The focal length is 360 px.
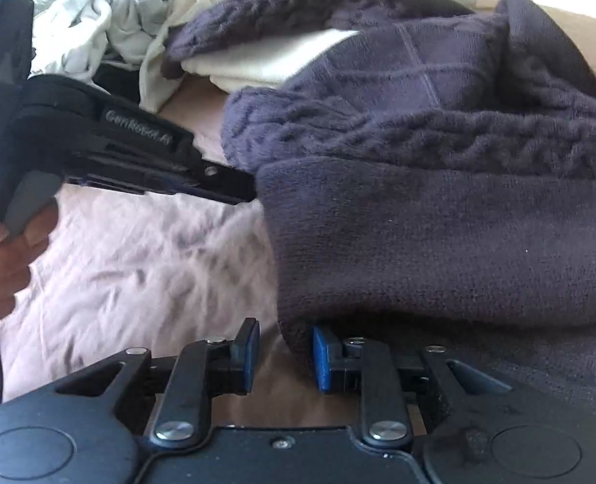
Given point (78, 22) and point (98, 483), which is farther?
point (78, 22)

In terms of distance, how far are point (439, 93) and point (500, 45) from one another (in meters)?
0.080

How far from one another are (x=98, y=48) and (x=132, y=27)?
6.1 centimetres

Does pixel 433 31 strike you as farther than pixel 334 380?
Yes

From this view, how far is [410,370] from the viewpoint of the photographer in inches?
3.31

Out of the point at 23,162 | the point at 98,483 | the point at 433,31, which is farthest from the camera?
the point at 433,31

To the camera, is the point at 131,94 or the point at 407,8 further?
the point at 131,94

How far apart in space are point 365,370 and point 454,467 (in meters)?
0.038

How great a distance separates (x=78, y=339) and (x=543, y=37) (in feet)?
1.393

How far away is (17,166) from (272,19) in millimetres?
279

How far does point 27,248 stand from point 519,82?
1.139 feet

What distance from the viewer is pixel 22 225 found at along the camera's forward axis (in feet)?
0.438

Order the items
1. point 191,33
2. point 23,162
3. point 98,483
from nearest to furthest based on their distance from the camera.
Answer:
point 98,483 → point 23,162 → point 191,33

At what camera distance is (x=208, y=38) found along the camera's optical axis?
1.037 ft

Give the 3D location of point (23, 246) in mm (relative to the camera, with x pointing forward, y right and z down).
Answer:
(138, -132, 2)

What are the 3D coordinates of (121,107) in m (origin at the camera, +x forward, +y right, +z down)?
(0.123, -0.069, -0.054)

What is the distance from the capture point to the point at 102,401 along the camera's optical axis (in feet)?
0.193

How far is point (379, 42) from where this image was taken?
0.245 metres

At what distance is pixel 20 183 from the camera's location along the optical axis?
12.0 centimetres

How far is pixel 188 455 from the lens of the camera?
0.049 m

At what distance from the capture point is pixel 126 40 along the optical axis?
1.308ft

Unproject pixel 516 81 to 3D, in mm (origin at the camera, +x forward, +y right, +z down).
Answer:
(229, 176, -127)

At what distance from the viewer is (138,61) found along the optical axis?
1.365ft
